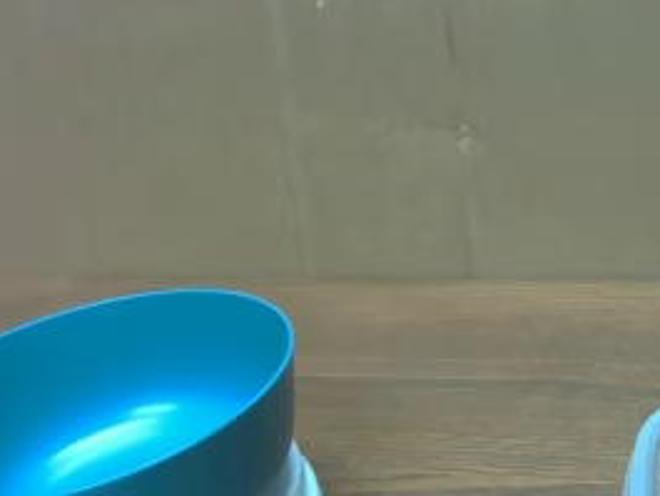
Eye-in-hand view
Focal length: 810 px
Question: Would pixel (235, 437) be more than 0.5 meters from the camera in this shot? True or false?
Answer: false

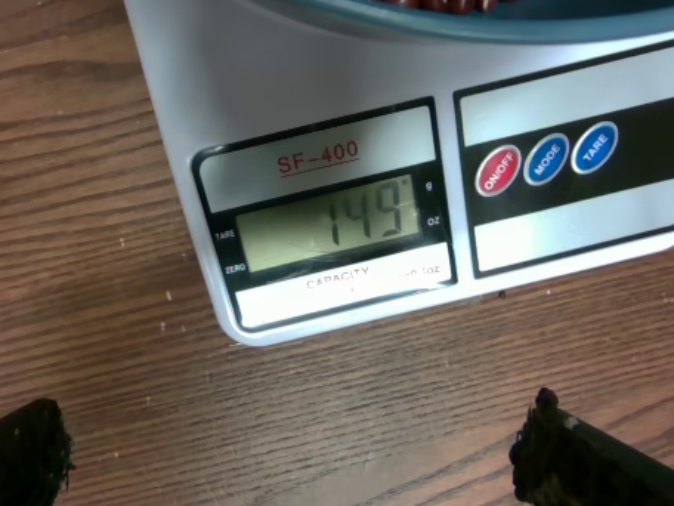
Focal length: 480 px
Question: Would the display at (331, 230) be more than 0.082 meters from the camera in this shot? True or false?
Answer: true

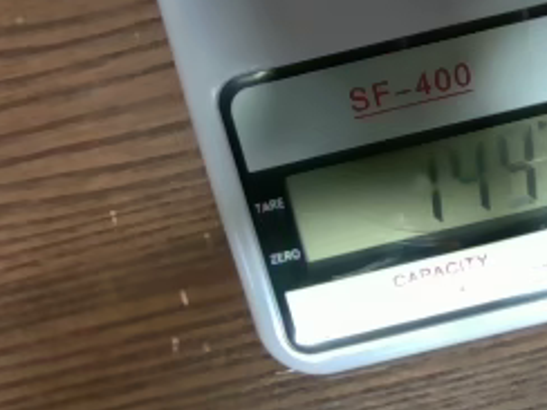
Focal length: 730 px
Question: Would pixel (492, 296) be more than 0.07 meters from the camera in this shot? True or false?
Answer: true

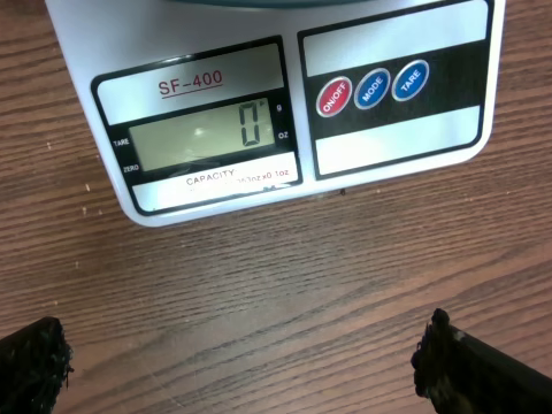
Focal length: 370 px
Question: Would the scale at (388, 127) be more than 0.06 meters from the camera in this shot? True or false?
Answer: true

